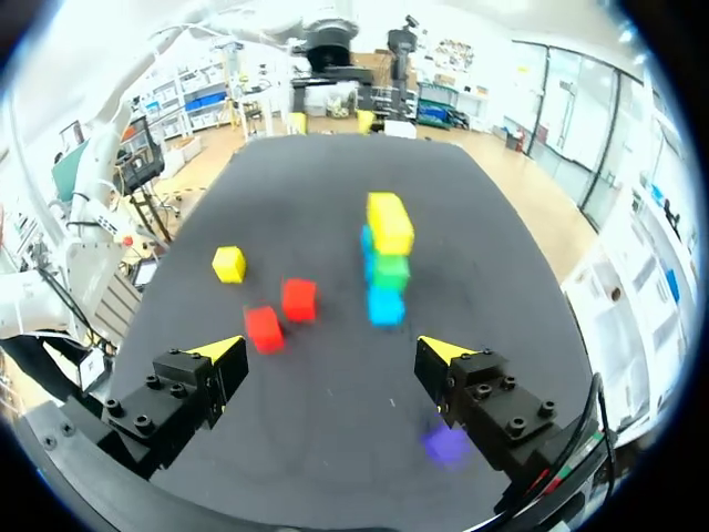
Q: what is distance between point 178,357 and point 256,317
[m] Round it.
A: Best guess: 0.15 m.
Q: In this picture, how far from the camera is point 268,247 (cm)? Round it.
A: The depth is 33 cm.
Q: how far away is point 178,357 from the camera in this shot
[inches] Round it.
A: Approximately 3 in.
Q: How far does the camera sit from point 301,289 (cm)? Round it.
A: 24 cm, roughly.
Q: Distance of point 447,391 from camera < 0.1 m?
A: Yep.
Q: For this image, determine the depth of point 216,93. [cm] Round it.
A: The camera is 313 cm from point 216,93.
